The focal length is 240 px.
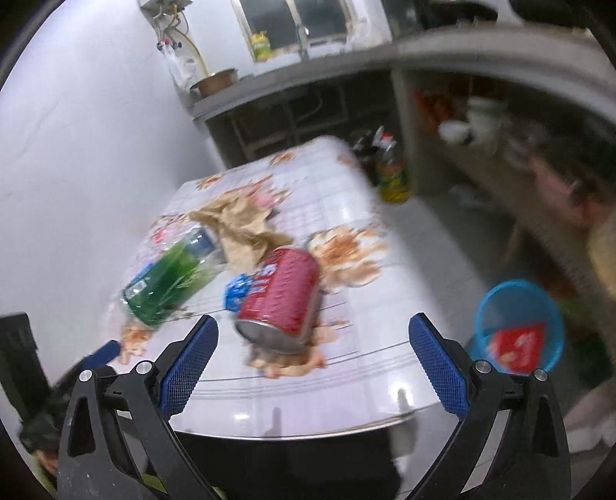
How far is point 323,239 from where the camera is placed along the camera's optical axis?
13.12 inches

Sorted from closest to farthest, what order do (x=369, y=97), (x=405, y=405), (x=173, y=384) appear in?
(x=173, y=384)
(x=405, y=405)
(x=369, y=97)

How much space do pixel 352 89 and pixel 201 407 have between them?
1.502m

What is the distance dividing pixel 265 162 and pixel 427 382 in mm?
707

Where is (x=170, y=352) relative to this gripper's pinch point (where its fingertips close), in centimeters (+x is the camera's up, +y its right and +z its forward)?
(-0.2, -5.7, -5.6)

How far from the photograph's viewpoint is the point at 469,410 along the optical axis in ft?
0.151

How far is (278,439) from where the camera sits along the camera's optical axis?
158mm

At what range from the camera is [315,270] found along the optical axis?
232 mm

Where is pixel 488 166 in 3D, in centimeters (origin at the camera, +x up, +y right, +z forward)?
(26.1, 52.3, 54.1)

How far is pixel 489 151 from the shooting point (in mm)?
562

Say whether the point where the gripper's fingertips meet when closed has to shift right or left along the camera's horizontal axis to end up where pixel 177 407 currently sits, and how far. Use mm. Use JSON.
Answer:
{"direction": "left", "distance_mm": 49}

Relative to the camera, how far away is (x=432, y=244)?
86.3 cm

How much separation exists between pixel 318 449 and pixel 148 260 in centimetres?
51.8

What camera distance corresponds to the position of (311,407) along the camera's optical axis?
17.6 centimetres

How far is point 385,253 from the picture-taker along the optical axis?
0.285m

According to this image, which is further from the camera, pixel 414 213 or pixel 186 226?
pixel 414 213

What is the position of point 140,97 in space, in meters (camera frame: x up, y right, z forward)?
(0.588, -0.661, 0.563)

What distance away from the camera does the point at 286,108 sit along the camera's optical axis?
4.006 ft

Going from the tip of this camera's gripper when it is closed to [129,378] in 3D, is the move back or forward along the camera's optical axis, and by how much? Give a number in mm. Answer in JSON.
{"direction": "back", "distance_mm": 76}

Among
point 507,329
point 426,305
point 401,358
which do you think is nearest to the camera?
point 401,358

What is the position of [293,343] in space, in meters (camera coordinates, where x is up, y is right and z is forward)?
(-0.075, -0.018, 0.186)

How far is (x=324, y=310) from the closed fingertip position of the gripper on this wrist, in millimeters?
121

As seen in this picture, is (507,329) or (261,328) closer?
(261,328)

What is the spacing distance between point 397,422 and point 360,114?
149.9cm

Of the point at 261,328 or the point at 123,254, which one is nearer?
the point at 261,328

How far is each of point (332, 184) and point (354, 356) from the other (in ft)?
1.102

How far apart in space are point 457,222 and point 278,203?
82.7 cm
